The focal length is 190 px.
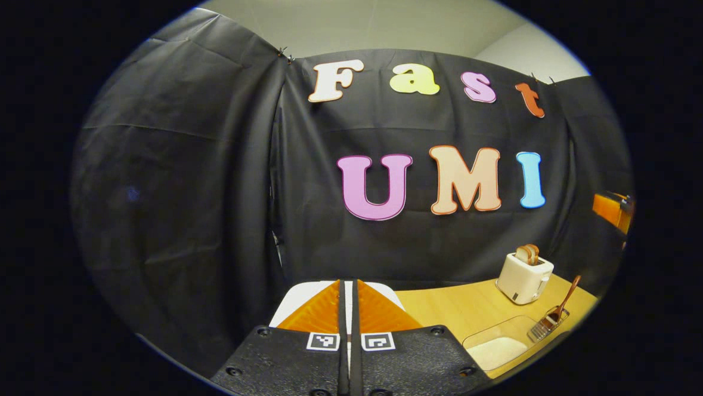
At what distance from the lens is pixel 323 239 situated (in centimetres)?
76.1

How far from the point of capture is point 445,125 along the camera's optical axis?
668 mm

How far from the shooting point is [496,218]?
614 mm

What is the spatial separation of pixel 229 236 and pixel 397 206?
2.058 ft

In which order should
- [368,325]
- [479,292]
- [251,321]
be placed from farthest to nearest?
[251,321] > [479,292] > [368,325]

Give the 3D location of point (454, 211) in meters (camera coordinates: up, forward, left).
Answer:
(-0.057, 0.652, -0.395)

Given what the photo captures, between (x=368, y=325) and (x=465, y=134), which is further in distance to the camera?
(x=465, y=134)

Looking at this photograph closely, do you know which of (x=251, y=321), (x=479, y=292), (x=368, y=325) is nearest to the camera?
(x=368, y=325)

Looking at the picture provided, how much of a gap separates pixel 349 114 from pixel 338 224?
543 mm

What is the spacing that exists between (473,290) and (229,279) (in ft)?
2.878

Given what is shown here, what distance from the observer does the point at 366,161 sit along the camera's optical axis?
0.728 meters

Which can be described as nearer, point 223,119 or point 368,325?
point 368,325

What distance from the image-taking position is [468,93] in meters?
0.641

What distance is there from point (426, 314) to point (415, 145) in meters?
0.675

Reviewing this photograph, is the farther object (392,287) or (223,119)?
(392,287)

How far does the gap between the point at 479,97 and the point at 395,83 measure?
1.375 feet

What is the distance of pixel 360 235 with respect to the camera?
73.0cm

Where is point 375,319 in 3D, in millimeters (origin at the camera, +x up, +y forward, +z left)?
(-77, 86, -14)

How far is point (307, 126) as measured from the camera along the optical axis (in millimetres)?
795

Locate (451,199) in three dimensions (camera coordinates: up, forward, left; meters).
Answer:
(-0.006, 0.652, -0.377)

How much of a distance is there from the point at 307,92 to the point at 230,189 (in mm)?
676

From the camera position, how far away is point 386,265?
71.0 centimetres

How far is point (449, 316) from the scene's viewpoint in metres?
0.404
